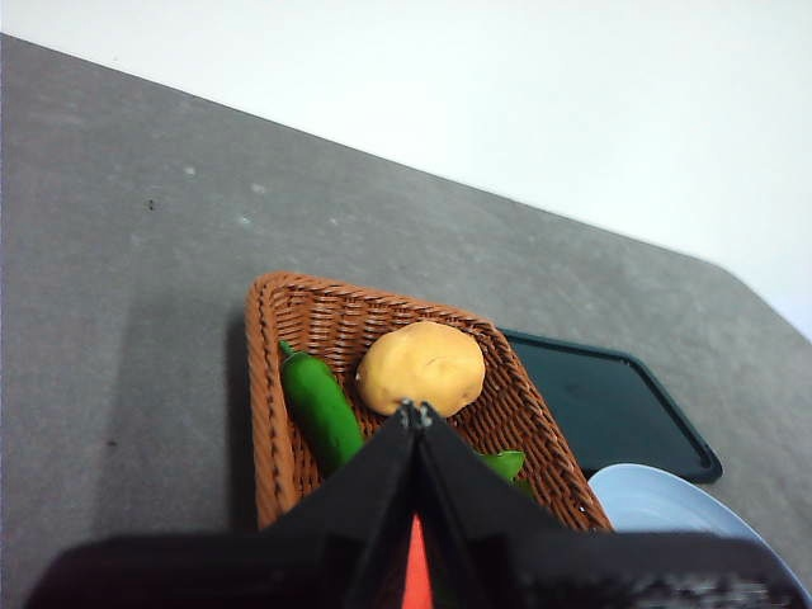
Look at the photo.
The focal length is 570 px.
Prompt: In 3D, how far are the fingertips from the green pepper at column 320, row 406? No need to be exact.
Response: Approximately 21 centimeters.

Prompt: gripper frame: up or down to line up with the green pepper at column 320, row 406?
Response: Down.

